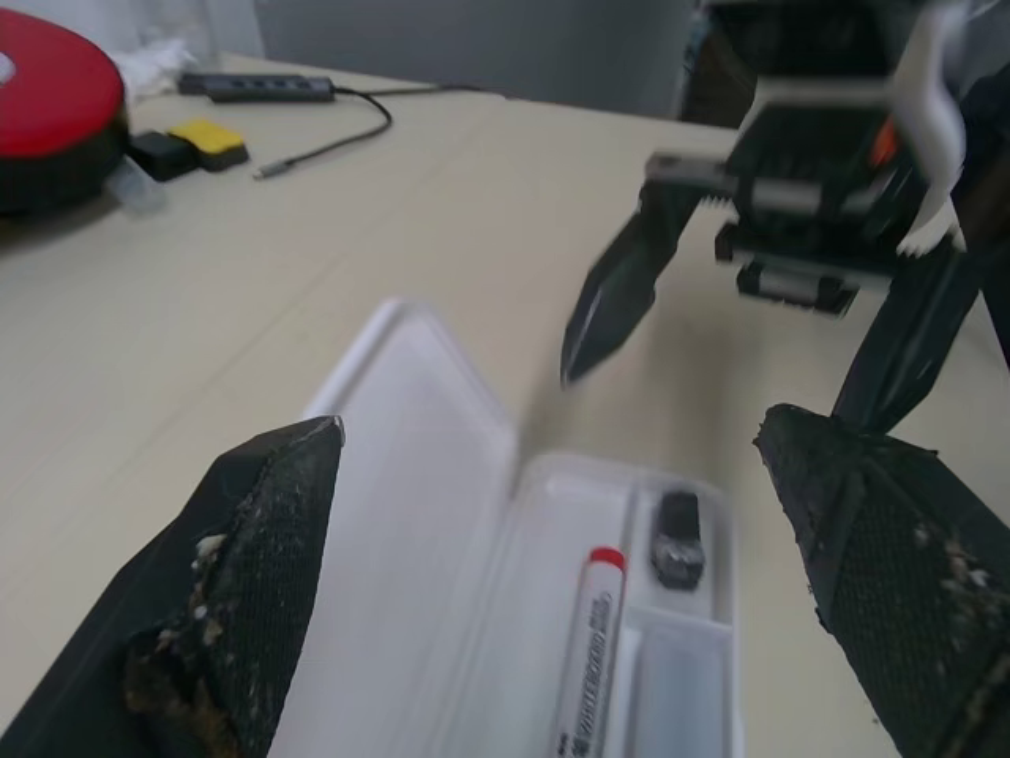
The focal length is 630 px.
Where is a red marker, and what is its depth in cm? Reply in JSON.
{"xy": [579, 727], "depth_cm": 20.0}
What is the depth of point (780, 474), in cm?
9.7
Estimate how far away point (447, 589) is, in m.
0.23
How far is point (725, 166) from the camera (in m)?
0.17
